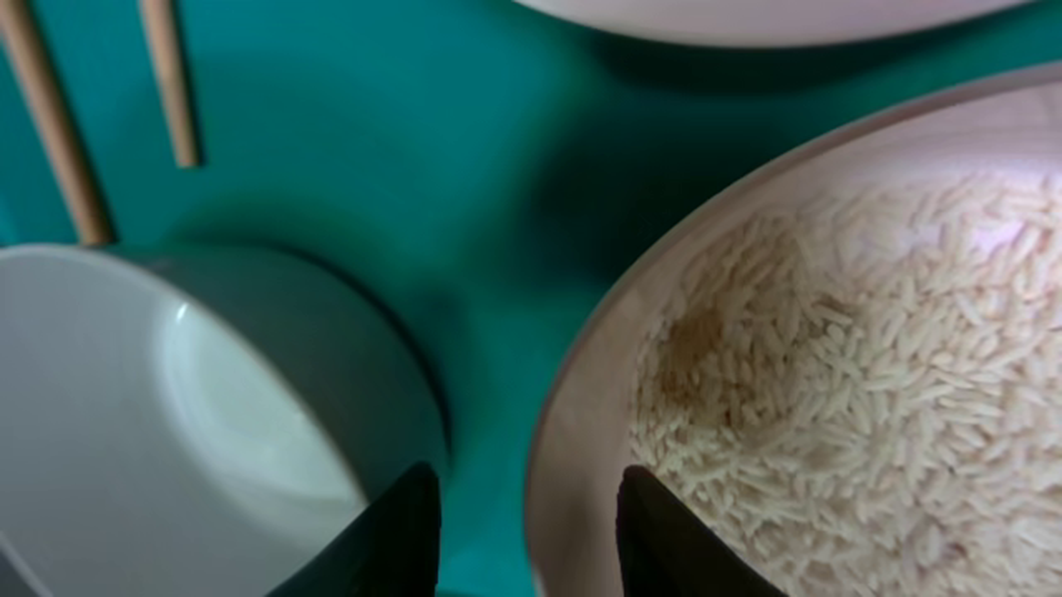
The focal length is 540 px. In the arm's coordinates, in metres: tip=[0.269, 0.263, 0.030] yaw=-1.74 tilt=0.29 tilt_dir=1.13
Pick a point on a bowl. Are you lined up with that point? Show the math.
Bowl: at (983, 126)
Spot straight below the gripper: (568, 392)
Gap right in the image ≈ 0.061 m
Gap up in the image ≈ 0.062 m
Image right, in the arm's axes = (cos(yaw), sin(yaw)) = (cos(-1.74), sin(-1.74)) = (-0.168, -0.986)
Image up, in the arm's axes = (-sin(yaw), cos(yaw)) = (0.986, -0.168)
Move = gap right × image right + gap up × image up = 0.061 × (-0.168, -0.986) + 0.062 × (0.986, -0.168) = (0.051, -0.071) m
Target = tip + move = (0.269, 0.263) + (0.051, -0.071) = (0.320, 0.192) m
Distance to move = √(0.051² + (-0.071)²) = 0.087 m
Lined up (within 0.02 m)? 0.087 ≥ 0.02, so no
